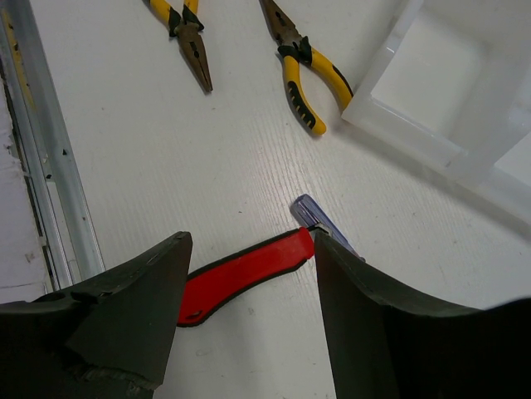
### Rotating the picture 90 degrees counterclockwise, which would sit farther left, the red-and-black utility knife at (x=250, y=275) or the blue-handled screwdriver at (x=311, y=212)?
the blue-handled screwdriver

### Plotting raw top-origin pixel (x, y) centers on a standard y-up chart, which point sits nearer the chart's bottom, the red-and-black utility knife at (x=250, y=275) or the blue-handled screwdriver at (x=311, y=212)?
the blue-handled screwdriver

### Would a rule saying the gripper must be to the left of the blue-handled screwdriver at (x=311, y=212), in the camera's view, be satisfied?
yes

